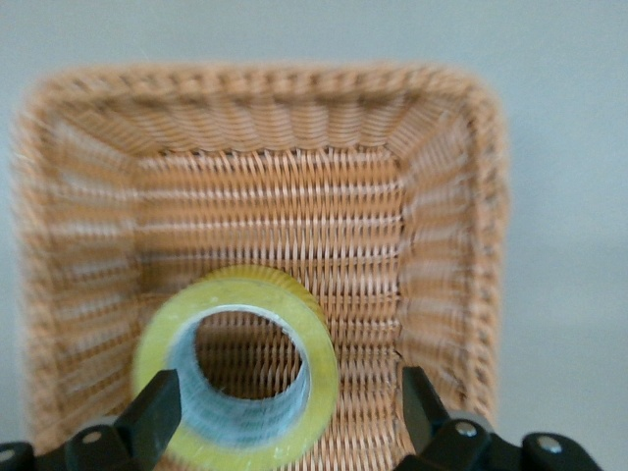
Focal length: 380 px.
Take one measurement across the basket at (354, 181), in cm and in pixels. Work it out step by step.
True size: about 23.7 cm
Opposite edges: (23, 267), (499, 267)
Size in the image = 499 - 23 = 476 px
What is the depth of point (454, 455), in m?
0.092
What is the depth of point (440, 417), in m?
0.113
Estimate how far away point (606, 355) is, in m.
0.256
